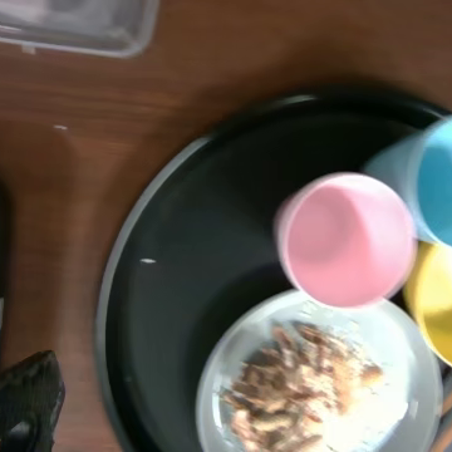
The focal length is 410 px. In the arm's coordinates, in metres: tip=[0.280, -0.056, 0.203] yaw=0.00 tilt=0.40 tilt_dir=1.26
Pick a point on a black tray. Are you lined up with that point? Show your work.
Black tray: pixel (193, 269)
Spot straight below the gripper: (224, 250)
Error right in the picture ≈ -0.023 m
Error up in the picture ≈ -0.014 m
Picture right, in the arm's axes = (cos(yaw), sin(yaw)) = (cos(0.00), sin(0.00)) = (1.000, 0.000)
Picture up, in the arm's axes = (-sin(yaw), cos(yaw)) = (0.000, 1.000)
Move = error right × picture right + error up × picture up = -0.023 × (1.000, 0.000) + (-0.014) × (0.000, 1.000) = (-0.023, -0.014) m
Goal = tip + move = (0.280, -0.056) + (-0.023, -0.014) = (0.257, -0.070) m
Distance to move = √((-0.023)² + (-0.014)²) = 0.027 m
Lined up (within 0.02 m)? 0.027 ≥ 0.02, so no
